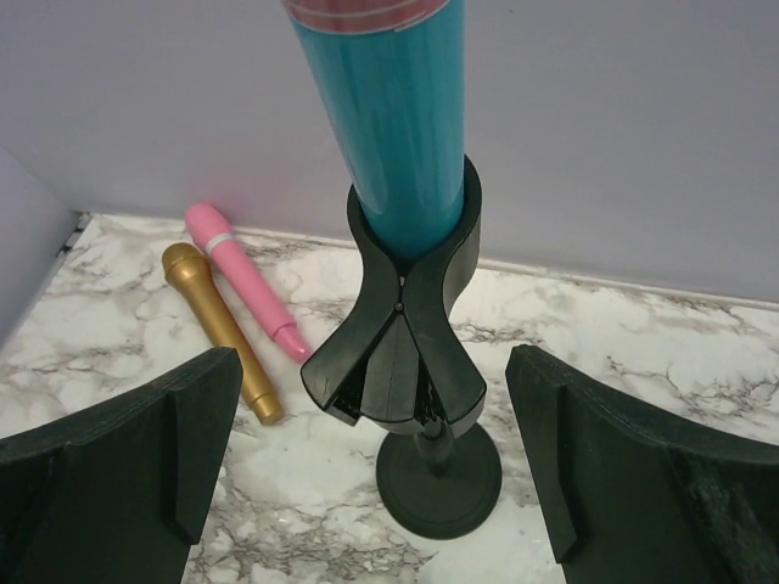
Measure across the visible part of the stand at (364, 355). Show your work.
Actual size ≈ 4.4 cm
Edges: (309, 359), (462, 348)
Apparent size = √((462 - 309)² + (359 - 348)²) = 153 px
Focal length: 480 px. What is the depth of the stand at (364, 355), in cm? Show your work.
Depth = focal length × actual size / apparent size = 480 × 4.4 / 153 = 13.8 cm
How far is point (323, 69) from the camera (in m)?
0.093
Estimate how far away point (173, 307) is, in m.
0.540
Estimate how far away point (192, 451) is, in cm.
11.3
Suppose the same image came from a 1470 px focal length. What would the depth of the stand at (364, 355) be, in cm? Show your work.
Depth = focal length × actual size / apparent size = 1470 × 4.4 / 153 = 42.3 cm
